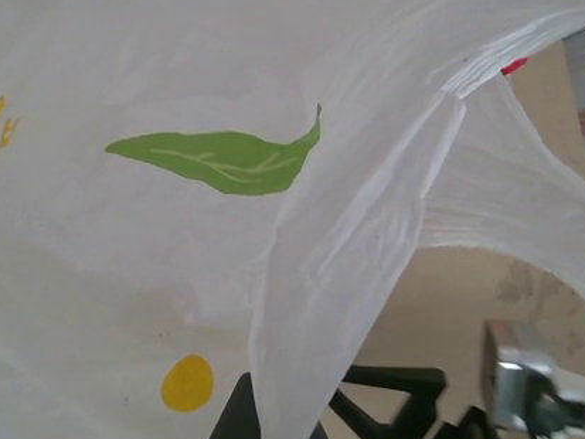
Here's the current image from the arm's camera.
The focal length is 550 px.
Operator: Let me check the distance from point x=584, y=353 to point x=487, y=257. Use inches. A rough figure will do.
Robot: Approximately 7 inches
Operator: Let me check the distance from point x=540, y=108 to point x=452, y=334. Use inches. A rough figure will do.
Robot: Approximately 12 inches
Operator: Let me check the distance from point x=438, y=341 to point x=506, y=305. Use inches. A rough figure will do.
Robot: Approximately 4 inches
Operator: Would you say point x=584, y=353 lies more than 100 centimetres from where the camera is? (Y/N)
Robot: N
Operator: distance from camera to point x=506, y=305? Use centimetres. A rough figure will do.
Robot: Approximately 55 centimetres
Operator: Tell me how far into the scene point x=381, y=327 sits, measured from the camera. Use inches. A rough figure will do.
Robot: Approximately 18 inches
